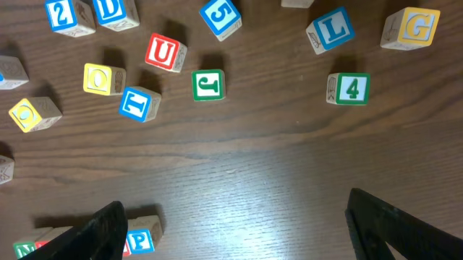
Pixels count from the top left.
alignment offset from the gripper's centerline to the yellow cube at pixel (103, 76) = Left by 5.2 inches and up by 0.8 inches
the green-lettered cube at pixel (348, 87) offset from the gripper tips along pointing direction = 5.9 inches
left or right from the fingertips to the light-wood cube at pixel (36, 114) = Left
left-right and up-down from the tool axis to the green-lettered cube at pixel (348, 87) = Right by 4.4 inches and up by 0.6 inches
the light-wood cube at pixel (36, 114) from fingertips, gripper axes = Left by 8.4 inches, down by 0.8 inches and forward by 6.6 inches
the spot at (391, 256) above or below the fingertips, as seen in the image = Below
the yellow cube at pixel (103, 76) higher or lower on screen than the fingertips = Higher
